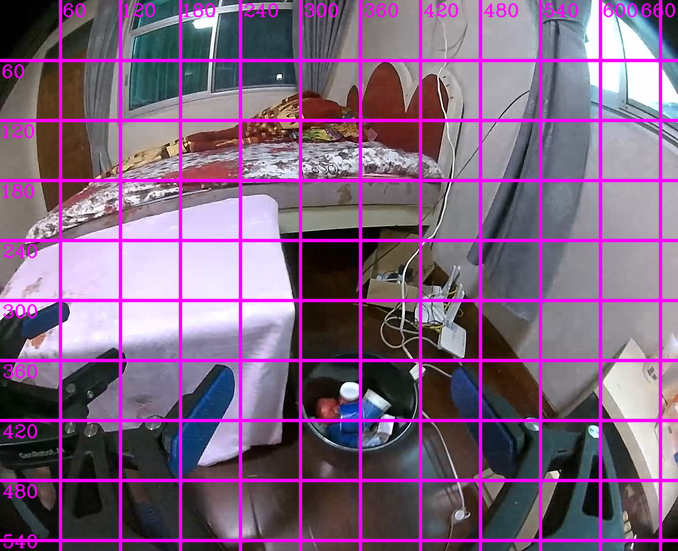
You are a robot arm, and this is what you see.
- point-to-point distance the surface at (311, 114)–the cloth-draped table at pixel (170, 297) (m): 1.448
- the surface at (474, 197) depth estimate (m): 0.890
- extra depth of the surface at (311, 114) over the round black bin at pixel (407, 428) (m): 0.896
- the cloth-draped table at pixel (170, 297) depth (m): 0.371
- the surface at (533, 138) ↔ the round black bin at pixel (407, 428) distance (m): 0.744
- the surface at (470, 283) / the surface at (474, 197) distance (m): 0.355
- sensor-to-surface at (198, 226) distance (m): 0.578
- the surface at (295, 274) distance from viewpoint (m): 1.188
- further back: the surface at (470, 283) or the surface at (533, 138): surface at (470, 283)
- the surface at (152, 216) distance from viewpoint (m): 0.644
